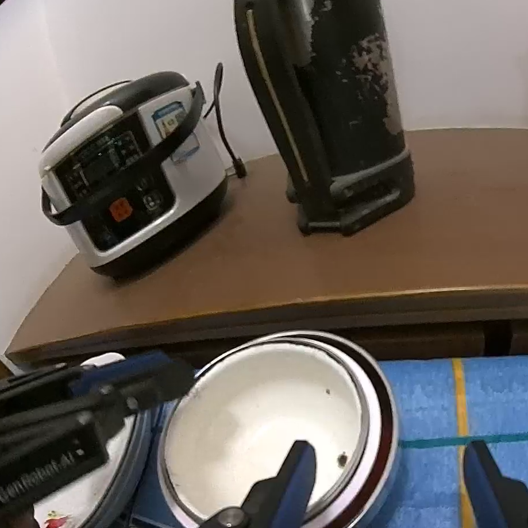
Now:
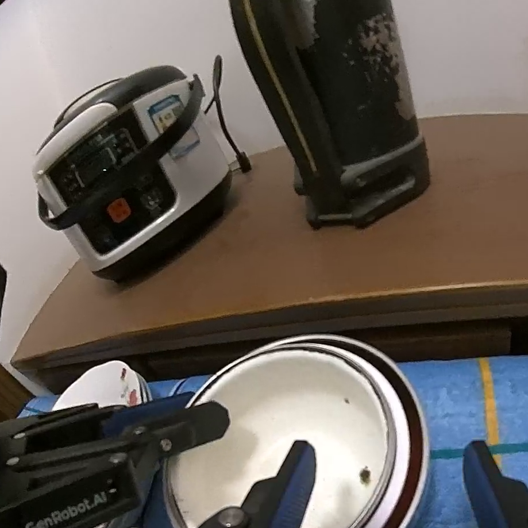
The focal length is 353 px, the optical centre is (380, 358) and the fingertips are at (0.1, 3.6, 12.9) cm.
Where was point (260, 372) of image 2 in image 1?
[248, 363]
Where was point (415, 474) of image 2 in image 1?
[383, 457]
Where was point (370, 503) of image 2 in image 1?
[340, 480]
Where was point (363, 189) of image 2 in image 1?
[351, 200]
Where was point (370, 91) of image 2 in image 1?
[361, 107]
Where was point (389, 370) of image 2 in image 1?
[368, 365]
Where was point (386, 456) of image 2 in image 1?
[358, 441]
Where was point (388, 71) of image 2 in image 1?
[378, 89]
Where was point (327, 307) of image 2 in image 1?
[314, 307]
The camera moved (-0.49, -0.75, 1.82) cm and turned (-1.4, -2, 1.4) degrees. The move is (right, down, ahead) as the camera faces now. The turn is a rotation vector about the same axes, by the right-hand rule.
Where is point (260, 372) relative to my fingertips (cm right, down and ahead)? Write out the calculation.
Match in image 1: (248, 363)
Lens distortion: small
Corrected for the turn = (248, 363) rotated by (1.4, 2, -1.4) degrees = (262, 357)
Parallax in y = 357 - 372 = -15 px
Pixels from centre = 357 - 358 = -1 px
Depth = (focal length · move down - pixels from centre · move ahead) / parallax = (353 · (-0.75) - (-1) · 1.82) / (-15) = (-264.75 - (-1.82)) / (-15) = -262.93 / (-15) = 17.5 cm
Right of the camera ≈ -6.2 cm
Down from the camera ≈ 0.7 cm
Offset = (right, down, depth) - fingertips = (-6.2, 0.7, 17.5) - (0.1, 3.6, 12.9) = (-6.3, -2.9, 4.6) cm
Between the fingers? no
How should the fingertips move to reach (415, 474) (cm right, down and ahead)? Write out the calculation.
Match in image 1: (383, 457)
Lens distortion: too large to triangulate
Depth ≈ 12.9 cm
Right of the camera ≈ 1.3 cm
Down from the camera ≈ 4.4 cm
Offset = (right, down, depth) - fingertips = (1.3, 4.4, 12.9) - (0.1, 3.6, 12.9) = (1.2, 0.8, 0.0) cm
Between the fingers? yes
